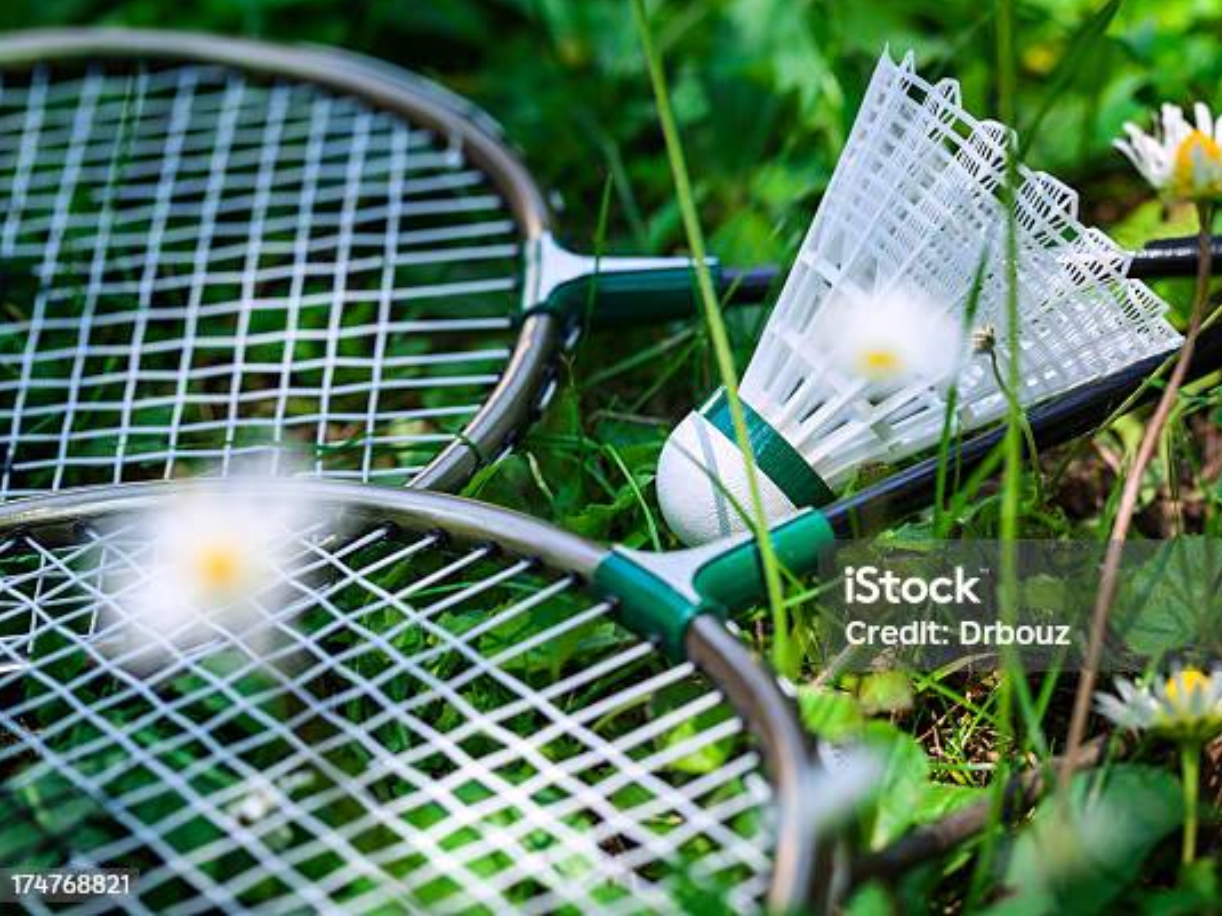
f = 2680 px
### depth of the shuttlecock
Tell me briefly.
Roughly 409 millimeters.

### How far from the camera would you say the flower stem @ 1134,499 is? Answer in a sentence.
The flower stem @ 1134,499 sits about 391 millimeters away.

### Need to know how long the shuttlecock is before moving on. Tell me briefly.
Around 80 millimeters, longest side.

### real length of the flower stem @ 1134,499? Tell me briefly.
About 86 millimeters.

